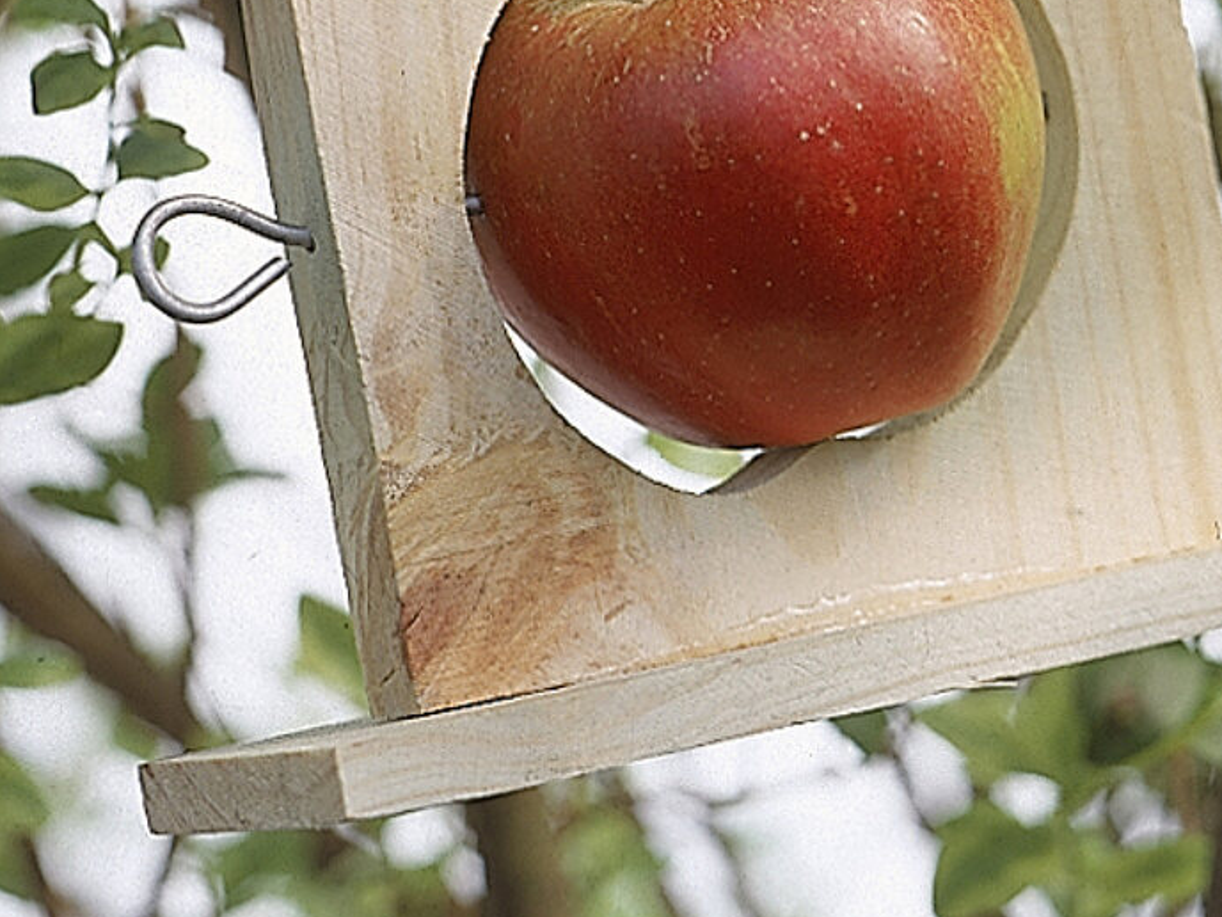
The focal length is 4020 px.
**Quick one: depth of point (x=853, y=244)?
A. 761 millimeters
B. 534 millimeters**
B

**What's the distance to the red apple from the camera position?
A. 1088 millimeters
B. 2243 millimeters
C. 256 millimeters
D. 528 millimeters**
D

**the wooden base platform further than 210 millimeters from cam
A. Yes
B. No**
A

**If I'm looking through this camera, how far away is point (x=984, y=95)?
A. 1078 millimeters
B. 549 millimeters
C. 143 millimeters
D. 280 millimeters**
B

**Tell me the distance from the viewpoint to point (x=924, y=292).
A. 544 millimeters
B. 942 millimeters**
A

